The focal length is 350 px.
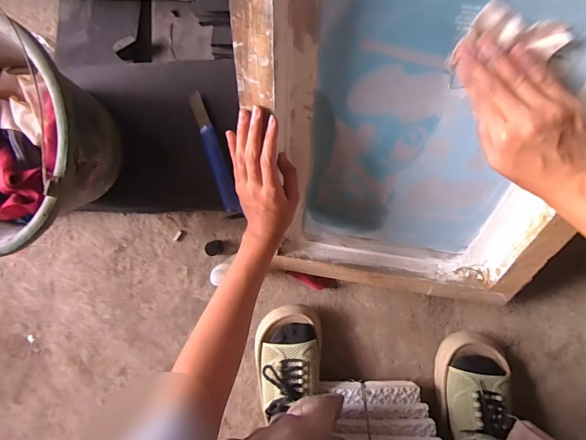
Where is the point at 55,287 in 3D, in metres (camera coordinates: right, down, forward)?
(-0.422, 0.120, 0.620)

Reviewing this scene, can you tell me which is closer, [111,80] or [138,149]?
[111,80]

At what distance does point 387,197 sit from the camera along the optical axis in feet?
1.469

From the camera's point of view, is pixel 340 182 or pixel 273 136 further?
pixel 340 182

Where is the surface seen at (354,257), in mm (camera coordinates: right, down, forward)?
(91, 56, 515)

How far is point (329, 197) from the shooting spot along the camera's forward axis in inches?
18.19

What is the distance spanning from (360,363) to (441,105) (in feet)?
1.337

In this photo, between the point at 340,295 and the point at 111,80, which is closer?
the point at 111,80

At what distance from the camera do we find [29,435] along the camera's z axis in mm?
645

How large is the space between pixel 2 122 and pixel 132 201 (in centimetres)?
18.7

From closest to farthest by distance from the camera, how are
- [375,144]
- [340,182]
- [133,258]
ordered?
1. [375,144]
2. [340,182]
3. [133,258]

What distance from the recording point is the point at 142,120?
20.55 inches

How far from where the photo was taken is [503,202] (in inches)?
16.52

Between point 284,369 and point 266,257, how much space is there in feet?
0.666

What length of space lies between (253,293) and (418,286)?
0.257 meters

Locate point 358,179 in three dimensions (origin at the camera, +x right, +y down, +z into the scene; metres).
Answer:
(0.082, -0.050, 0.436)

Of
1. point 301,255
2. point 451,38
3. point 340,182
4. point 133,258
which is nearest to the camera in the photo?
point 451,38

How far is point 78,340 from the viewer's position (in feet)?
2.031

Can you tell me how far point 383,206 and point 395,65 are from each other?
183 mm

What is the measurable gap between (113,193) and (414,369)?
0.549 m

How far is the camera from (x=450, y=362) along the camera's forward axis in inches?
20.08

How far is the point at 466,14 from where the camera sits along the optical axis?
11.56 inches

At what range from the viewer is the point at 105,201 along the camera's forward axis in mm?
531
